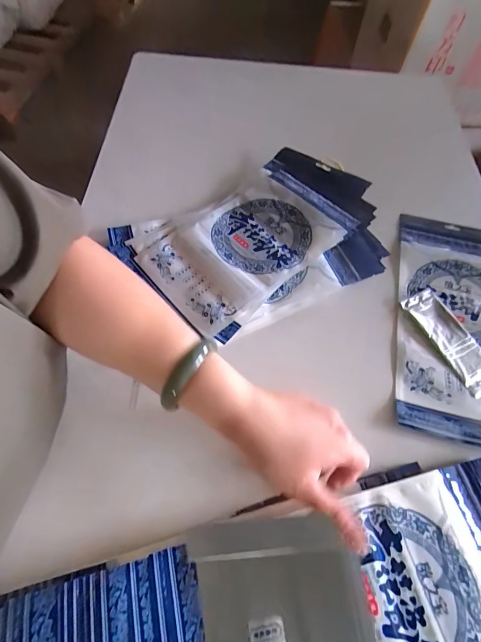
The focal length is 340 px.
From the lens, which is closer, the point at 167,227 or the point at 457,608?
the point at 457,608

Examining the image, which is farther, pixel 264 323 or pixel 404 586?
pixel 264 323

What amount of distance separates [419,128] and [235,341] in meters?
0.76

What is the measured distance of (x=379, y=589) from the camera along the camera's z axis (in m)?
0.27

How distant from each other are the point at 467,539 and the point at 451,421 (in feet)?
0.35

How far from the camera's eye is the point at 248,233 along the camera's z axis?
17.36 inches

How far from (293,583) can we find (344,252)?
351 millimetres

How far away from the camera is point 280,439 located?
9.91 inches

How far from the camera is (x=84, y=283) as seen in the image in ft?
0.92

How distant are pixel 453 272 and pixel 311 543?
39.2 cm

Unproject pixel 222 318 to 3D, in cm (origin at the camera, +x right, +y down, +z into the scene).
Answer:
(-2.0, -0.3, 38.0)

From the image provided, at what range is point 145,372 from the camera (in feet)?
0.92

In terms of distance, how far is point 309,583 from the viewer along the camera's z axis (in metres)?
0.21

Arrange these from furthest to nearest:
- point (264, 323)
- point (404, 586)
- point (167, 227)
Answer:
point (167, 227)
point (264, 323)
point (404, 586)

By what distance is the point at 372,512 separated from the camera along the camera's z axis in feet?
0.97

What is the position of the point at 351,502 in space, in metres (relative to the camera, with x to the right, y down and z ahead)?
(0.096, 0.157, 0.299)

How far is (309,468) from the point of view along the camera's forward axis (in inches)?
9.90

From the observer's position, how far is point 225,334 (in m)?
0.37

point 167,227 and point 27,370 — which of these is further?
point 167,227

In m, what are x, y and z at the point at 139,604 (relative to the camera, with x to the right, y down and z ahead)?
(-0.077, 0.216, 0.262)

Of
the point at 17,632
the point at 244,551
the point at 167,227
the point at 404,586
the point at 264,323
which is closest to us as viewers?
the point at 244,551

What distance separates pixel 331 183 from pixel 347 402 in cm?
30.5

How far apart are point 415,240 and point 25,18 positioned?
1961 mm
